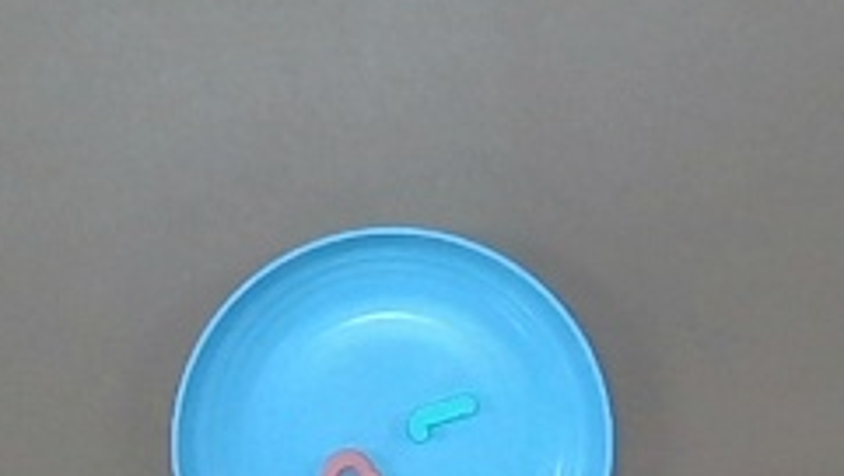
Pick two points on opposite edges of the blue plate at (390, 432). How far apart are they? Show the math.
Physical size ≈ 19.7 cm
Opposite edges: (173, 444), (611, 444)
Size in pixels = 611 − 173 = 438 px
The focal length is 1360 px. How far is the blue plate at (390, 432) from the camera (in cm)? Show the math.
Distance = focal length × physical size ÷ size in pixels = 1360 × 19.7 ÷ 438 = 61.2 cm
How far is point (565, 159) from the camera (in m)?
0.623
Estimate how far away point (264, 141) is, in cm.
61.9
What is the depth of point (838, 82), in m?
0.623
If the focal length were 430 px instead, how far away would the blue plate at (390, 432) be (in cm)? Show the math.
Distance = focal length × physical size ÷ size in pixels = 430 × 19.7 ÷ 438 = 19.3 cm
